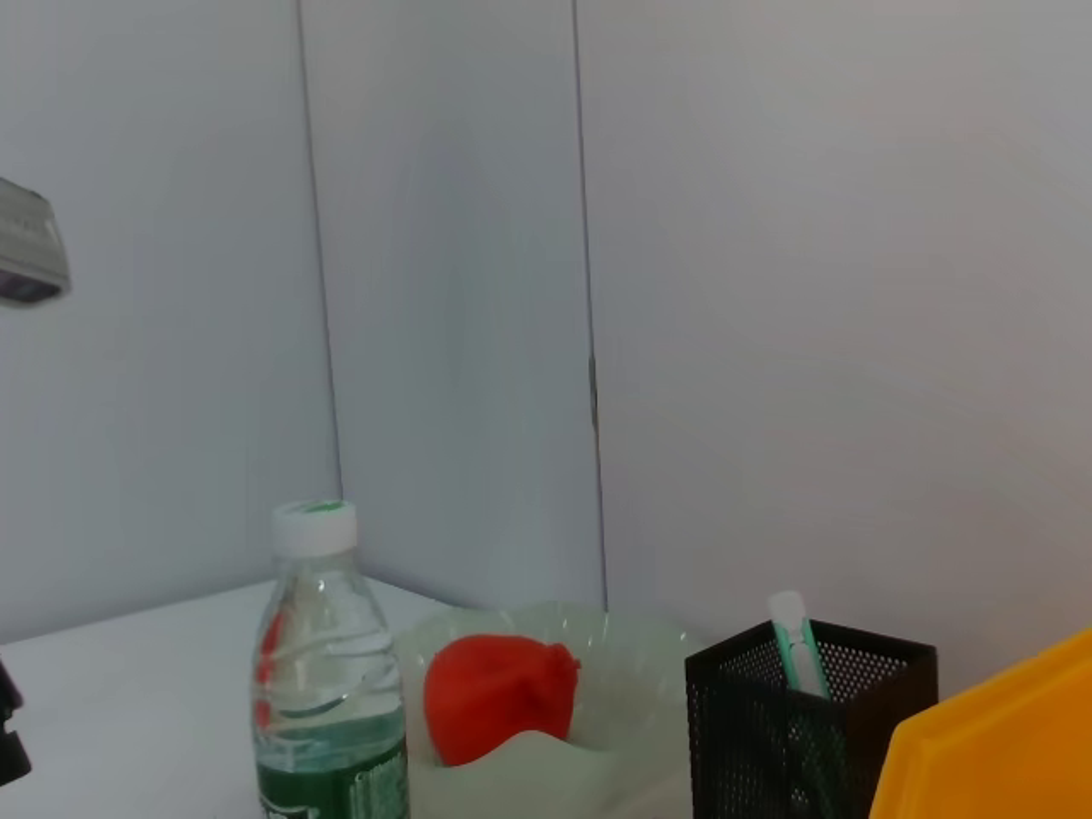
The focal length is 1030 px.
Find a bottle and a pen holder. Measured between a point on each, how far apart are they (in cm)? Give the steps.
Bottle: pixel (326, 715), depth ≈ 40.4 cm
Pen holder: pixel (804, 732), depth ≈ 37.3 cm
Difference across the image ≈ 17.8 cm
Depth difference = 40.4 − 37.3 = 3.1 cm
Distance = √(difference across the image² + depth difference²) = √(17.8² + 3.1²) = 18.1 cm
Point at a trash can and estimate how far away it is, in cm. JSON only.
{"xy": [1005, 732], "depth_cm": 33.4}
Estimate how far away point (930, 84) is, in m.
0.49
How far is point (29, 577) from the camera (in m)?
0.85
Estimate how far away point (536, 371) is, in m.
0.73
